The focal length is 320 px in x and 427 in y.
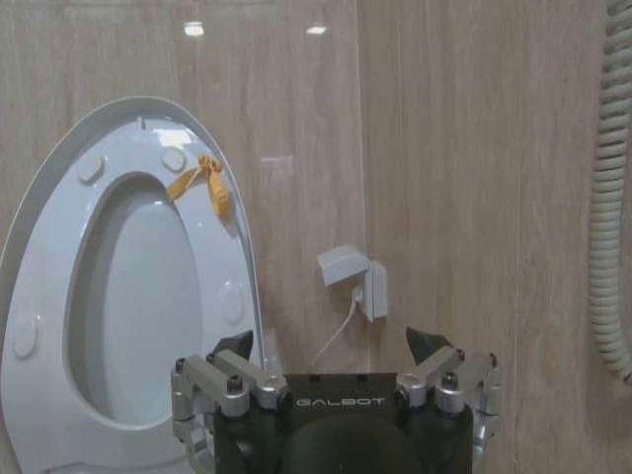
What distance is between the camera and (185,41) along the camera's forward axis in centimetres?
72.5

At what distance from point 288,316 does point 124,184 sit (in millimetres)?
418

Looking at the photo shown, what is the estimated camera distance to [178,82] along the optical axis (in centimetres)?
72.9

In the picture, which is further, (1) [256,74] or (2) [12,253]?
(1) [256,74]

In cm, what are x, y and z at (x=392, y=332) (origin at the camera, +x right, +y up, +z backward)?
(16.4, -15.7, -71.2)

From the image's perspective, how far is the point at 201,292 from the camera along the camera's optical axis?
1.551 feet

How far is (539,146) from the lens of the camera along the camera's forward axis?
294 mm

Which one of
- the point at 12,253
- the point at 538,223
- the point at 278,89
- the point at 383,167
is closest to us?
the point at 538,223

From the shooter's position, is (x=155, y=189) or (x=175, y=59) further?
(x=175, y=59)

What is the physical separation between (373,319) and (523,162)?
474 millimetres

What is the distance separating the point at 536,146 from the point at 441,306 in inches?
9.81

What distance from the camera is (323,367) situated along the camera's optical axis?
2.596 feet

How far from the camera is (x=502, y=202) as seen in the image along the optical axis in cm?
35.0

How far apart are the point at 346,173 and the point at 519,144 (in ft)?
1.615

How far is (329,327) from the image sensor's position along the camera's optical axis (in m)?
0.788

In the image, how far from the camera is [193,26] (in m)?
0.725

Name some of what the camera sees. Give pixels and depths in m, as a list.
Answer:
- raised lid (129,296): 0.511 m

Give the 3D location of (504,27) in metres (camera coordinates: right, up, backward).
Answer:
(0.191, 0.165, -0.326)
